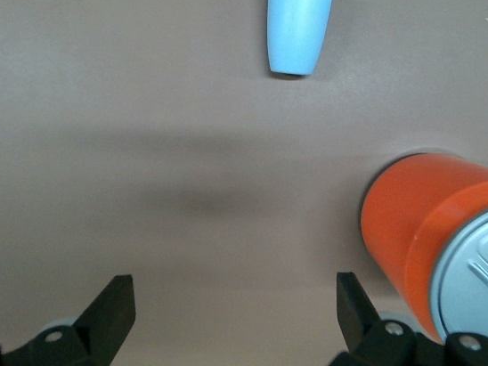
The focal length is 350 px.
If the lid were pushed a little toward the left edge of the frame, would it get farther from the centre? no
Suppose I mirror this picture across its vertical axis. Would the lid then appear on the left or right? left
